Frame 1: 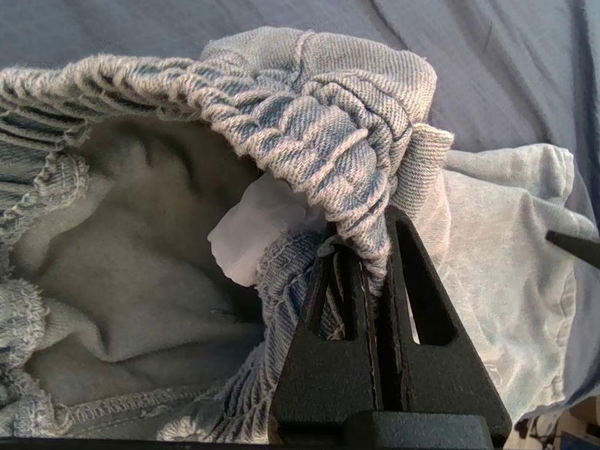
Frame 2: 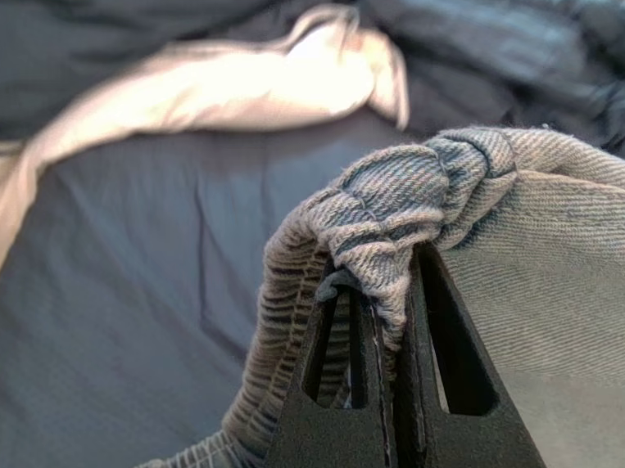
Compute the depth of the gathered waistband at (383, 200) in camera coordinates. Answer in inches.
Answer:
4.8
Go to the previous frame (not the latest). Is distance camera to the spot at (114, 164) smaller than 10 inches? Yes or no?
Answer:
yes
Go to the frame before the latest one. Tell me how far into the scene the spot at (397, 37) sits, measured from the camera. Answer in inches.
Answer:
12.8
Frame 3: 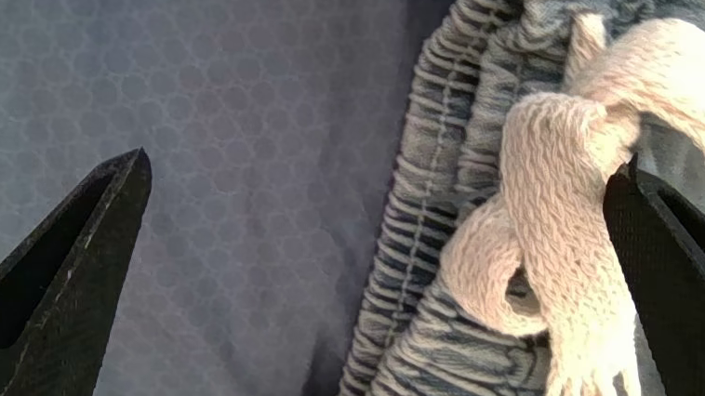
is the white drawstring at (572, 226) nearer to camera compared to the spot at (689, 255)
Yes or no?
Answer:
no
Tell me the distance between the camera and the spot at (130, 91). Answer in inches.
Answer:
6.4
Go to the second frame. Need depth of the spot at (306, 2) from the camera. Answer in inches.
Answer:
28.3
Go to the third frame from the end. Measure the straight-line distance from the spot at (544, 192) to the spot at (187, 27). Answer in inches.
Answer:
13.3
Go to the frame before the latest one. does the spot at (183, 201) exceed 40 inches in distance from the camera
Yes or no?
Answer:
no
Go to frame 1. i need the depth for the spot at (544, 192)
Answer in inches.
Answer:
14.7
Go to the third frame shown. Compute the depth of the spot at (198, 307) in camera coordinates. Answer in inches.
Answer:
7.4
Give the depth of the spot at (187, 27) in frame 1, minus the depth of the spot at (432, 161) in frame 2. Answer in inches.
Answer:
4.5
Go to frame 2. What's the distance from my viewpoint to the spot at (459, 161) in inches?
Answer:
5.3
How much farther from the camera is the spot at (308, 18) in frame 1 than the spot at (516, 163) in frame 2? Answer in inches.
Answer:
5.6
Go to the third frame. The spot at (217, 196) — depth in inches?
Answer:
7.0
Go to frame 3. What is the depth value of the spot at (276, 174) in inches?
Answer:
7.1
